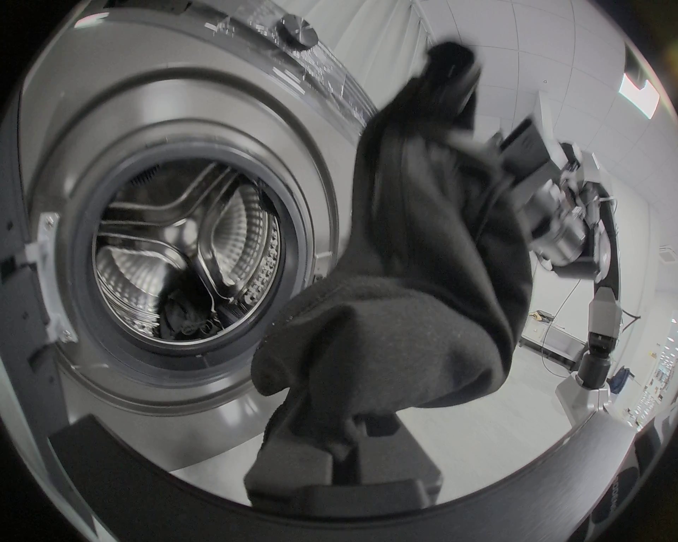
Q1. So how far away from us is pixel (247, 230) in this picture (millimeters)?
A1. 527

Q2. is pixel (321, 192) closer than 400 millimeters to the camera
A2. yes

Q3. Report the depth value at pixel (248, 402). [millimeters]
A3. 307

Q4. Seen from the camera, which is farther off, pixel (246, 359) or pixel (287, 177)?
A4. pixel (246, 359)

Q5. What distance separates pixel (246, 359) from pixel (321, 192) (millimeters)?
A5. 309

